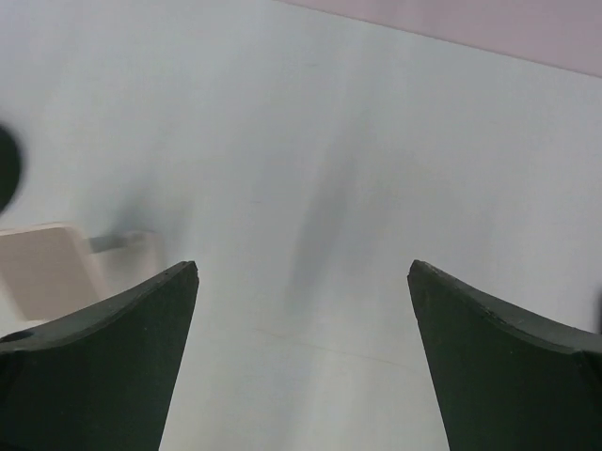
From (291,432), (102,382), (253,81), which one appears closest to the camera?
(102,382)

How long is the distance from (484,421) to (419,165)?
270mm

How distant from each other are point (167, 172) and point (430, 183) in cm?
24.1

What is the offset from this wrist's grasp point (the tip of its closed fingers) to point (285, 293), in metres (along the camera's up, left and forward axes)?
(-0.040, 0.016, 0.169)

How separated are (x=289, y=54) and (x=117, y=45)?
177 millimetres

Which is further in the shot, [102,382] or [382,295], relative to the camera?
[382,295]

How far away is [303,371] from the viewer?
1.005 feet

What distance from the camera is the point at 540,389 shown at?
0.220 feet

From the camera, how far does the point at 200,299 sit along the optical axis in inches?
12.66

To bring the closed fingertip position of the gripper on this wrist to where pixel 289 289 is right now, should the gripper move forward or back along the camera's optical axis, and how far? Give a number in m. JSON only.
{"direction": "forward", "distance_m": 0.169}

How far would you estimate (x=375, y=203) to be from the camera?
328mm

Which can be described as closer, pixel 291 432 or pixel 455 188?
pixel 291 432

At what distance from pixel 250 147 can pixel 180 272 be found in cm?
23.0

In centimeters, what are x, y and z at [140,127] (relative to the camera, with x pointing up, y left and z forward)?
(9.8, 15.9, 35.3)

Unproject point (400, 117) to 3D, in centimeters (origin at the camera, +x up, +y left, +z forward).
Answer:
(10.2, -8.8, 34.0)

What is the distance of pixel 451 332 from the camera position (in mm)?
109

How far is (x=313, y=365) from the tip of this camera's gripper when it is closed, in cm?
18.6

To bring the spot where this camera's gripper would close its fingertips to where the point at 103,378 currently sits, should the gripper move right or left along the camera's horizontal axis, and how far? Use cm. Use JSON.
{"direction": "left", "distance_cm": 4.4}

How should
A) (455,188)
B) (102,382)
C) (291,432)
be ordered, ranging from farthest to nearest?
(455,188), (291,432), (102,382)

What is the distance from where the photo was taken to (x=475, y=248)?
31.6 centimetres

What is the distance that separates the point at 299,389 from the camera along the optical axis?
0.997 ft

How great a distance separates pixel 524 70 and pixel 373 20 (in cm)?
14.9

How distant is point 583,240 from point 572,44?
16.8 centimetres

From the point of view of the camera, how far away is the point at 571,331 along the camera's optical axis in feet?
0.263

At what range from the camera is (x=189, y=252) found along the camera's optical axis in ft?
1.081

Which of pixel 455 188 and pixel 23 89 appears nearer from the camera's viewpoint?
pixel 455 188

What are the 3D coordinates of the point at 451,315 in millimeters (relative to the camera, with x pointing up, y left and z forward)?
(-26, -43, 109)
